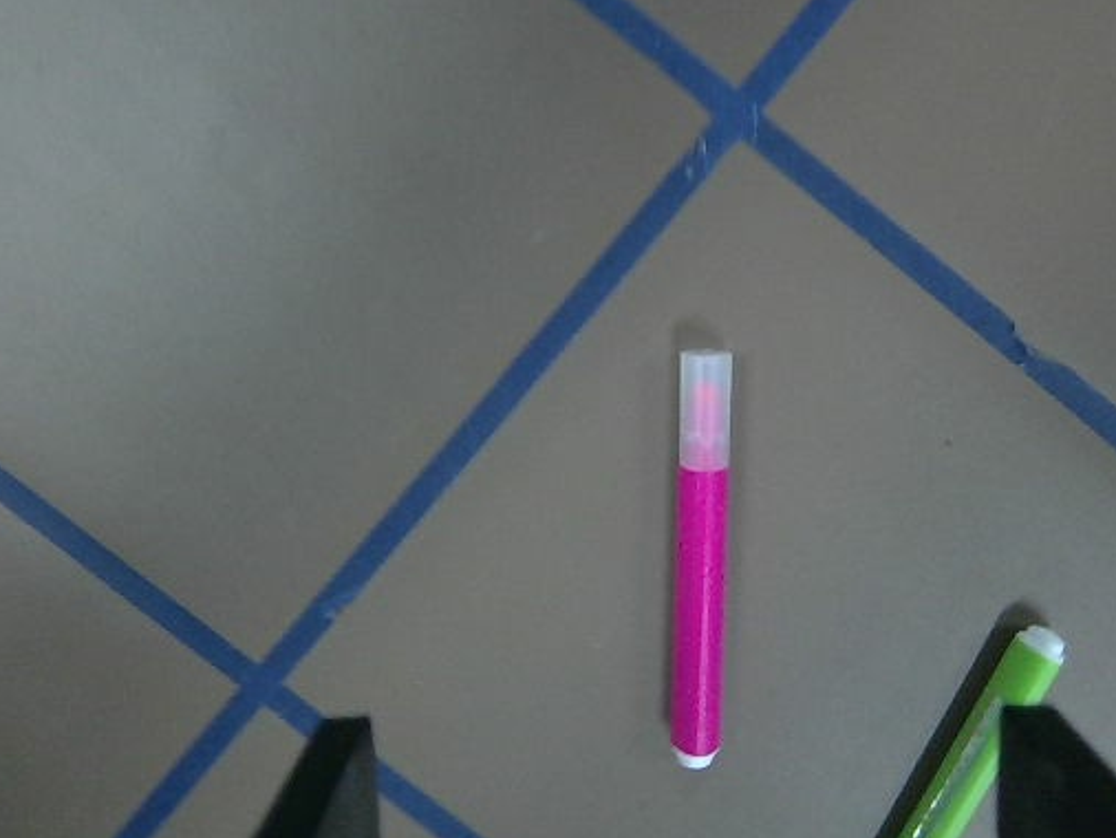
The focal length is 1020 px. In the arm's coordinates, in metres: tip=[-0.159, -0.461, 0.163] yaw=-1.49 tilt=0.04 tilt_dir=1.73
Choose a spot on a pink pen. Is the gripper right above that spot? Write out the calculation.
Pink pen: pixel (704, 371)
Where the gripper would land: (665, 502)
Gap right in the image ≈ 0.011 m
Gap up in the image ≈ 0.042 m
Image right, in the arm's axes = (cos(yaw), sin(yaw)) = (cos(-1.49), sin(-1.49)) = (0.081, -0.997)
Image up, in the arm's axes = (-sin(yaw), cos(yaw)) = (0.997, 0.081)
Move = gap right × image right + gap up × image up = 0.011 × (0.081, -0.997) + 0.042 × (0.997, 0.081) = (0.043, -0.008) m
Goal = tip + move = (-0.159, -0.461) + (0.043, -0.008) = (-0.116, -0.469) m
Distance to move = √(0.043² + (-0.008)²) = 0.044 m
Lined up (within 0.02 m)? 0.044 ≥ 0.02, so no
